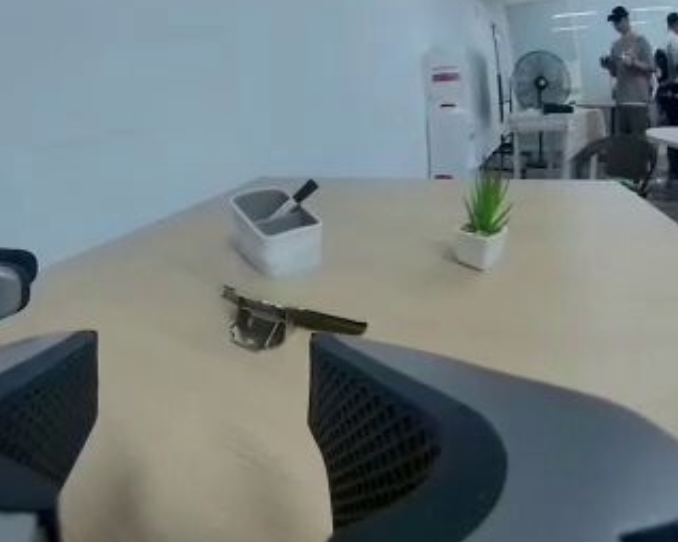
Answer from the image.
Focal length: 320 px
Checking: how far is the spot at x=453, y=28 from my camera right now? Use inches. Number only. 114.6
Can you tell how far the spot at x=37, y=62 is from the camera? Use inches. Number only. 15.4
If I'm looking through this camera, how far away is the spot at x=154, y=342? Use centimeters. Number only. 30.4
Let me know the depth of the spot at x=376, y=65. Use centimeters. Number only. 167.2
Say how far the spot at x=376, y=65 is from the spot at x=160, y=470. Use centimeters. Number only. 198.8
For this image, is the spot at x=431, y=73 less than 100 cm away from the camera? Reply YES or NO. NO
